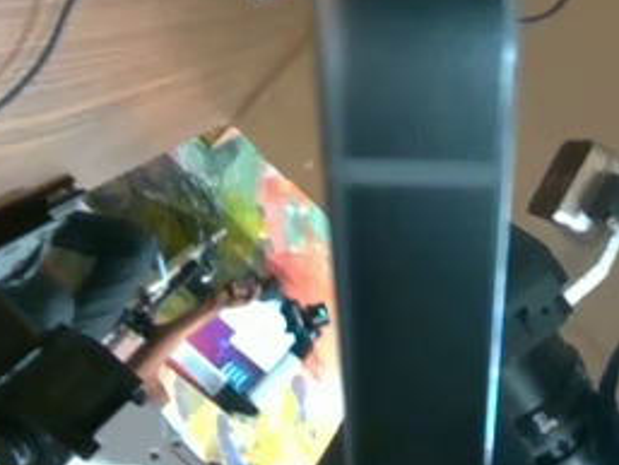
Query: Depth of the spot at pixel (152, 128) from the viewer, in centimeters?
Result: 74 cm
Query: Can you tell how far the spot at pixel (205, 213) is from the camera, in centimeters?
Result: 244 cm
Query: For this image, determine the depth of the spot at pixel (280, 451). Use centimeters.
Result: 265 cm
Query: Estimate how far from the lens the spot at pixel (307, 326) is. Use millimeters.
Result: 2462 mm
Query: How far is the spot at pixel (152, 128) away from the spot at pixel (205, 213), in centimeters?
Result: 171 cm
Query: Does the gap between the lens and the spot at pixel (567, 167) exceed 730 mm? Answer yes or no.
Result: no
